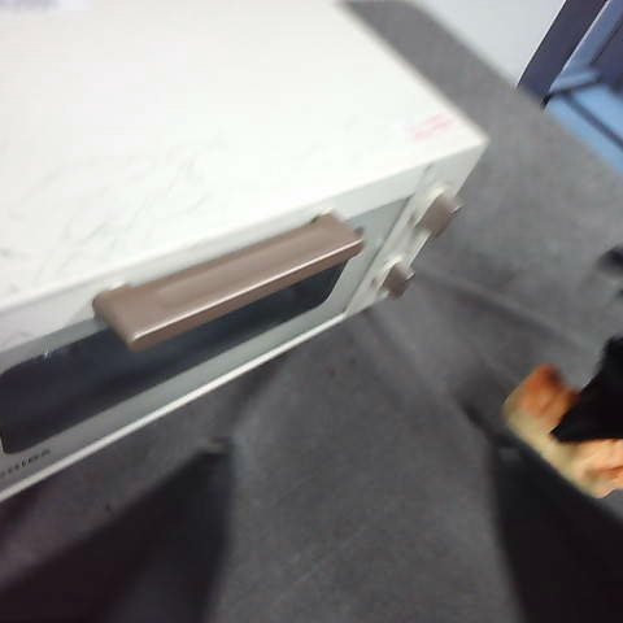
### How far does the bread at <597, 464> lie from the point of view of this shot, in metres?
Around 0.457m

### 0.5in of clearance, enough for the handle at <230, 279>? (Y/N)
N

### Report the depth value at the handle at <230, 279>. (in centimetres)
Around 26.6cm

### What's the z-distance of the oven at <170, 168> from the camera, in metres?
Around 0.277m

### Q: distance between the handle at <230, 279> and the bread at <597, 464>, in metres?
Around 0.335m

